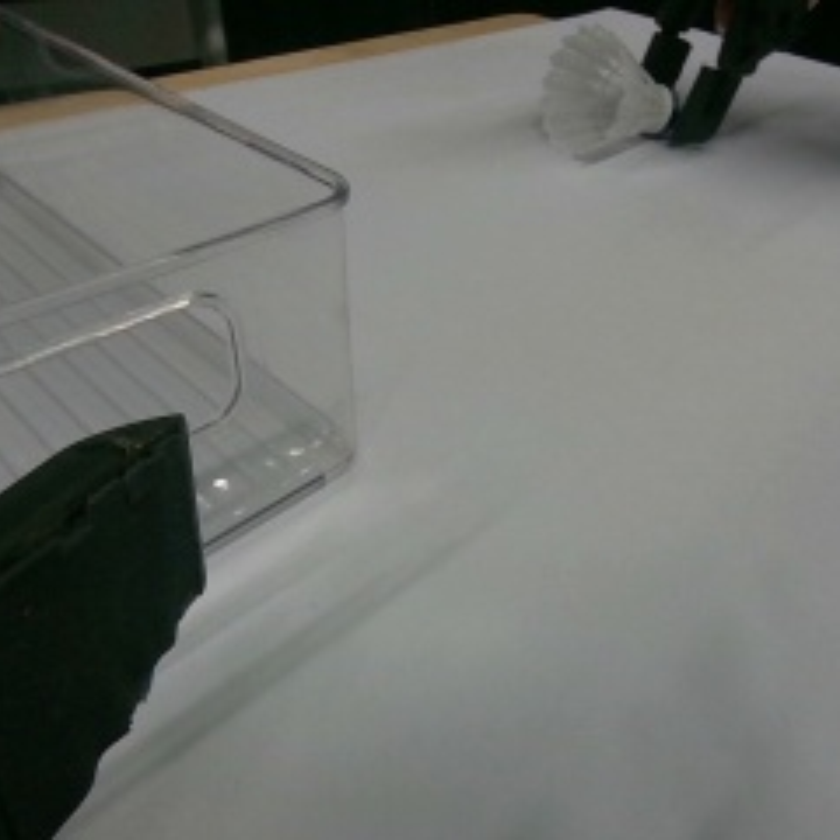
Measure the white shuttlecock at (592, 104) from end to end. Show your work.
True size ≈ 5.7 cm
Edges: (553, 144), (635, 62)
Size in pixels = √((635 - 553)² + (144 - 62)²) = 116 px
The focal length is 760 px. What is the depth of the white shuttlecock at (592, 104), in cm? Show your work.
Distance from the camera = focal length × true size / size in pixels = 760 × 5.7 / 116 = 37.3 cm
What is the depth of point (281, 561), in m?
0.18
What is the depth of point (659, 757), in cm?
15.2
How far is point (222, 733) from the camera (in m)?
0.15
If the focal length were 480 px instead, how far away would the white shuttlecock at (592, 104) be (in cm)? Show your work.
Distance from the camera = focal length × true size / size in pixels = 480 × 5.7 / 116 = 23.6 cm
